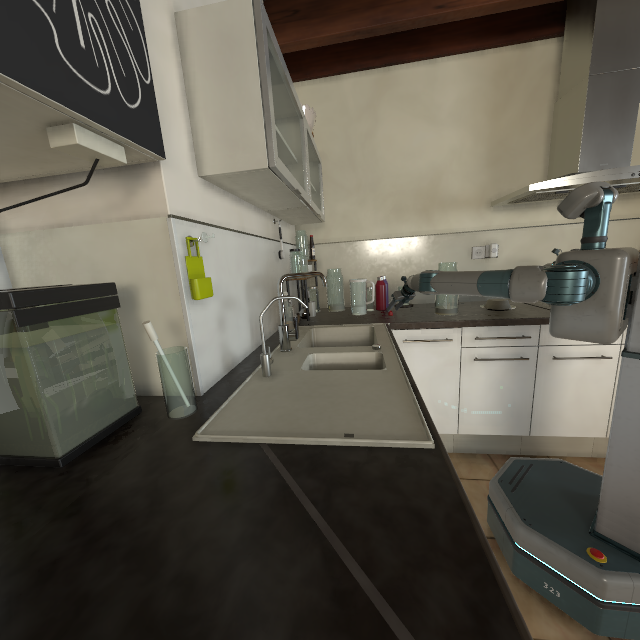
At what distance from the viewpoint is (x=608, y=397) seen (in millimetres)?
1499

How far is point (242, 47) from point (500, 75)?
6.150 ft

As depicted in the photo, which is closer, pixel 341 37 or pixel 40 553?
pixel 40 553

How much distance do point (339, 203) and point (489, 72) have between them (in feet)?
3.992

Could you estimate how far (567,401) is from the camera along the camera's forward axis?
153.4cm

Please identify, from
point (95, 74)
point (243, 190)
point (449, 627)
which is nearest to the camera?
point (449, 627)

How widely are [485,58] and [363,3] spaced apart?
856mm

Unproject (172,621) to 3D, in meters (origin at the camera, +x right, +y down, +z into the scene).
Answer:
(-0.156, 0.318, 0.289)

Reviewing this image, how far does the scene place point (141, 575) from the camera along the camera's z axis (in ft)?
1.101

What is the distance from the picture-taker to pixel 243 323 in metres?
1.116

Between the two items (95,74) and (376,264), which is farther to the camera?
(376,264)

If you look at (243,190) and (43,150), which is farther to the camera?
(243,190)

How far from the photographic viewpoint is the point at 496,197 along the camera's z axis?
1.895m

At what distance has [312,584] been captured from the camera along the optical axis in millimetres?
314

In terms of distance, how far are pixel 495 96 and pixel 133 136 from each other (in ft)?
7.266

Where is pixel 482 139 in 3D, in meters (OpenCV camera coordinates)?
(1.090, -1.210, 1.835)

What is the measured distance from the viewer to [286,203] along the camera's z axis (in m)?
1.299

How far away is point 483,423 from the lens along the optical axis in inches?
64.09

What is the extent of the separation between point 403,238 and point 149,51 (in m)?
1.710

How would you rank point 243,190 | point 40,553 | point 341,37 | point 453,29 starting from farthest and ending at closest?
point 453,29 > point 341,37 > point 243,190 > point 40,553

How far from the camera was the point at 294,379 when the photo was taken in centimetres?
85.5

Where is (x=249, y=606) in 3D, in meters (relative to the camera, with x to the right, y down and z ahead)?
(-0.077, 0.311, 0.297)

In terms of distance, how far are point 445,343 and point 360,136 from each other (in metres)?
1.538
